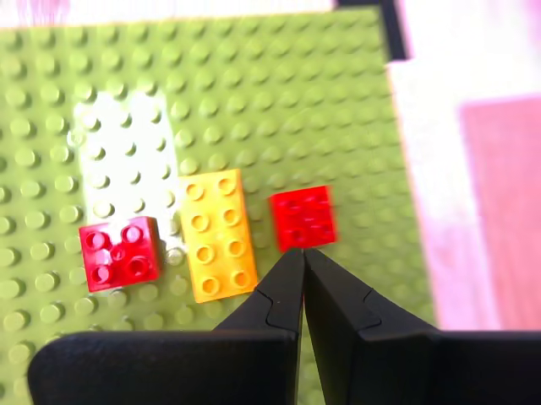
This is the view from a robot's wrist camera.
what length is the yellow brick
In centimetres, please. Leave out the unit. 6.4
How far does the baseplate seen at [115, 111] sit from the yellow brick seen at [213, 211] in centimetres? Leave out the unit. 7.8
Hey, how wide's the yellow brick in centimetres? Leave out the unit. 3.3
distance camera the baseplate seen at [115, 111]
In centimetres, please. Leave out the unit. 18.2
